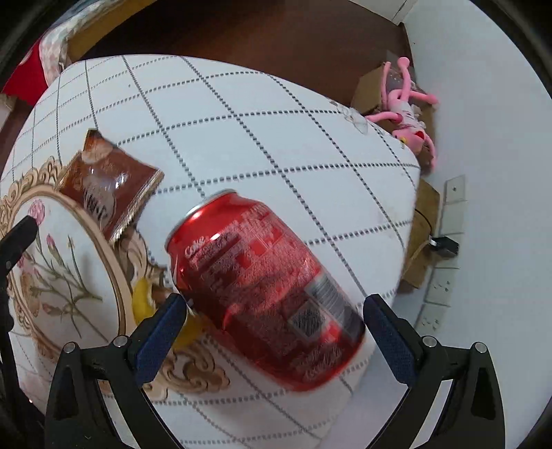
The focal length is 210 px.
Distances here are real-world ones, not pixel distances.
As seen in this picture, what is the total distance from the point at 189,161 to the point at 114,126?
105 mm

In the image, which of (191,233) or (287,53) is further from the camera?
(287,53)

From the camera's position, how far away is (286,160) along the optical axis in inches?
6.40

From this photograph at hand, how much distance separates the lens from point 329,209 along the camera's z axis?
16.2 cm

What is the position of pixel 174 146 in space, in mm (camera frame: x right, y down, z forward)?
(-84, -74, 152)

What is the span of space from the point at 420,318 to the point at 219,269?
19.80 inches

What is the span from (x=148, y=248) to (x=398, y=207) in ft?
0.707

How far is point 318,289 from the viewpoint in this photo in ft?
0.315

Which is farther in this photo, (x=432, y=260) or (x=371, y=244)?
(x=432, y=260)

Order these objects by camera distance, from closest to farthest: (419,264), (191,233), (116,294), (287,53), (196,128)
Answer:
(191,233) < (116,294) < (196,128) < (419,264) < (287,53)

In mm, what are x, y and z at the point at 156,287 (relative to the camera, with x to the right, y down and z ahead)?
(-84, 37, 130)

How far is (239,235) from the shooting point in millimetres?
94

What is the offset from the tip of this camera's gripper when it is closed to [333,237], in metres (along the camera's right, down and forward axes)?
(0.044, -0.035, 0.031)

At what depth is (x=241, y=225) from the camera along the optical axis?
0.096 m

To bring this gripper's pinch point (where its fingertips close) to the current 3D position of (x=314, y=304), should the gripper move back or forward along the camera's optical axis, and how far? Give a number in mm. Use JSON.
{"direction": "back", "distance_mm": 36}

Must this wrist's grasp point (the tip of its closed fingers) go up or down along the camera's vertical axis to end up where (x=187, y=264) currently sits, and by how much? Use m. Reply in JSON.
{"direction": "up", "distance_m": 0.023}

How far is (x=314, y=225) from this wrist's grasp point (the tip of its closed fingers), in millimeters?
60

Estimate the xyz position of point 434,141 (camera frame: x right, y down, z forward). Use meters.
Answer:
(0.527, -0.312, 0.507)

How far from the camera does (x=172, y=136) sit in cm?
15.3

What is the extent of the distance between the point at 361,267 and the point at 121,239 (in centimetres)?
19.4

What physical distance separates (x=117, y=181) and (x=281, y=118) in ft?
0.487

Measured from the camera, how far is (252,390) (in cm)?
13.8

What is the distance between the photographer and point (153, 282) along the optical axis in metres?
0.133

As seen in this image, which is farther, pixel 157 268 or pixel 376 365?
pixel 376 365

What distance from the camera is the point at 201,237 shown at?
92 millimetres

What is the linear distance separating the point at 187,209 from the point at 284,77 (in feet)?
2.592

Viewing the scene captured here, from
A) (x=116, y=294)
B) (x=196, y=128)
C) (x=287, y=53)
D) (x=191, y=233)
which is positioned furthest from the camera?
(x=287, y=53)
